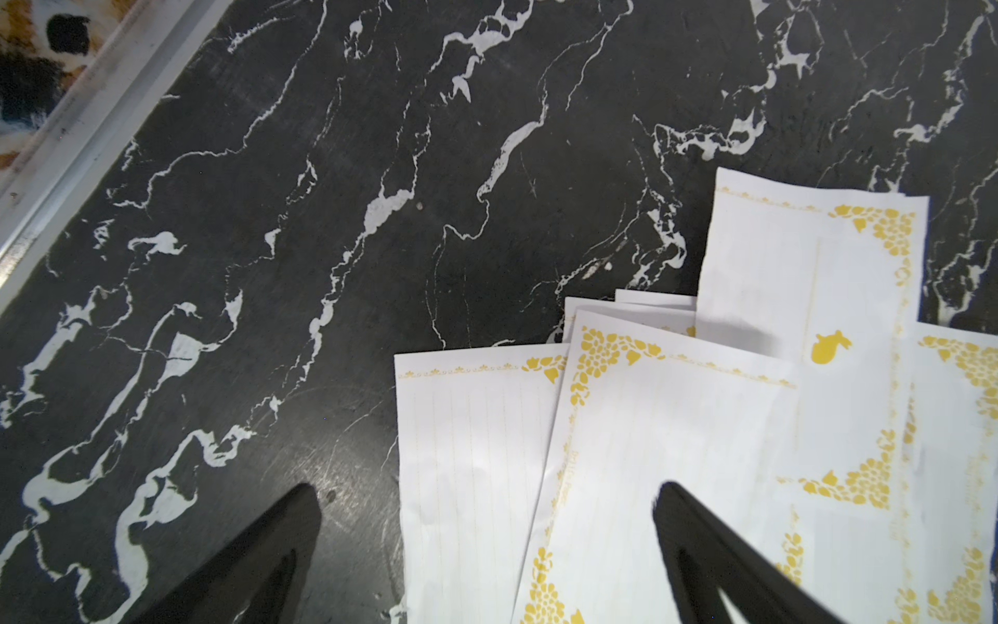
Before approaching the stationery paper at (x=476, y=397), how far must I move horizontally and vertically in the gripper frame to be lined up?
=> 0.6cm to the left / 2.3cm down
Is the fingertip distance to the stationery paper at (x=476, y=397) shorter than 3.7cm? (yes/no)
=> no
